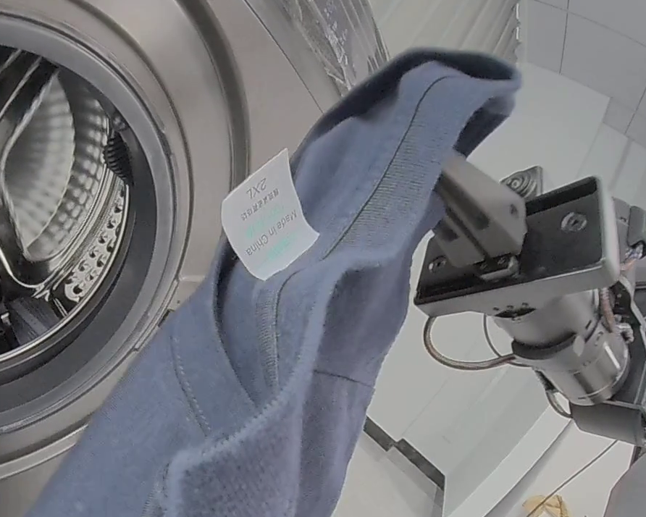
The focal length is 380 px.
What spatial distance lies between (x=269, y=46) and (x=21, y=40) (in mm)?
179

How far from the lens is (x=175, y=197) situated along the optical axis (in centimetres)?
28.0

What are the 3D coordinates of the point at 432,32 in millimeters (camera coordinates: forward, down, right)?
(1573, -958, 508)

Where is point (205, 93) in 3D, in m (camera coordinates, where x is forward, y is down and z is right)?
(0.263, -0.124, -0.078)

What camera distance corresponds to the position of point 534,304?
196mm

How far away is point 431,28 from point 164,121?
5.503 ft

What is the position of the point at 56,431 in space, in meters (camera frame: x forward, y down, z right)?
(0.275, 0.165, -0.253)

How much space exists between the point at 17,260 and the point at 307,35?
489mm

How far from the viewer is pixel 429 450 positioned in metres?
2.37

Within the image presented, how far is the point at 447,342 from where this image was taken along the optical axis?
8.174 ft

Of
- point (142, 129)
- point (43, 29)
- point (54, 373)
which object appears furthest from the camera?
point (54, 373)

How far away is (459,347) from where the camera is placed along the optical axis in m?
2.48

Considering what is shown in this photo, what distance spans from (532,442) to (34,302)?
74.45 inches

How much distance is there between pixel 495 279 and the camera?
0.19 m

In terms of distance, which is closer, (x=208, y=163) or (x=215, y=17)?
(x=215, y=17)

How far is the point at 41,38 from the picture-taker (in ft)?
0.50

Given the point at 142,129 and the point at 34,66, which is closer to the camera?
the point at 142,129

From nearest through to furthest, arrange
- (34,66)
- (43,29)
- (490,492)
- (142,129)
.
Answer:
(43,29) → (142,129) → (34,66) → (490,492)

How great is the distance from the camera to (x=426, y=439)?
2390 mm

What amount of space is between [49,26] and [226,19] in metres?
0.12

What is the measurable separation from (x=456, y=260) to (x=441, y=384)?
8.214ft

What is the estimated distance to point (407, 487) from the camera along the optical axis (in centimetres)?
189.6

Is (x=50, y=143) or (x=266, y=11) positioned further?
(x=50, y=143)
